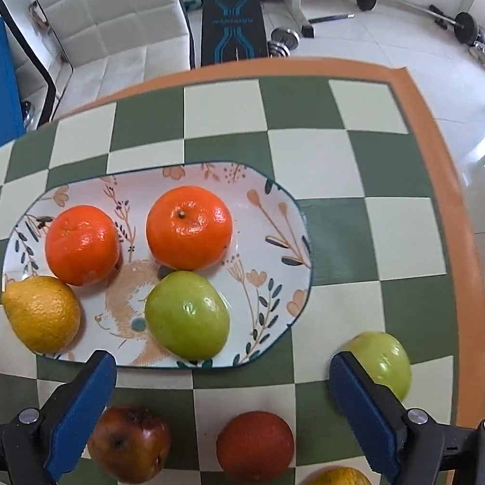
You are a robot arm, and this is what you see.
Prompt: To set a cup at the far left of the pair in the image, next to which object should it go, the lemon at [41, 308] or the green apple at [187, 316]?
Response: The lemon

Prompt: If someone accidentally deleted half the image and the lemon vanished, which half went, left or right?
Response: Left

